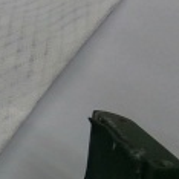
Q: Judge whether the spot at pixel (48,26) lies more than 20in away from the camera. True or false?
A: false
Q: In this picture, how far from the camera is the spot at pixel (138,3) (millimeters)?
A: 185mm
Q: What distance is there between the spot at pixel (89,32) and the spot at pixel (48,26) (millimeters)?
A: 20mm
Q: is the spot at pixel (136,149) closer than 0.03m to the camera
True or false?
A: false
